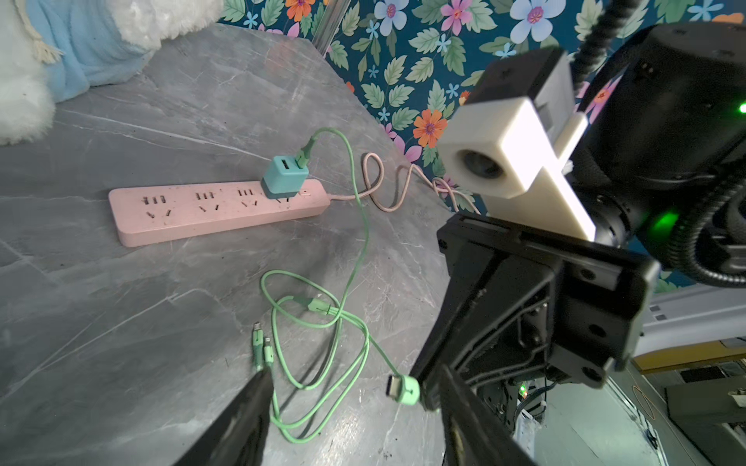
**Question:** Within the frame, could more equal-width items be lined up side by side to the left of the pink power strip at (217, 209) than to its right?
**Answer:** no

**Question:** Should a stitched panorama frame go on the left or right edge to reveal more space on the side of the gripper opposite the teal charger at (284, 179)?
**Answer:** right

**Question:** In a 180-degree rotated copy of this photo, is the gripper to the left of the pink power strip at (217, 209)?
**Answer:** yes

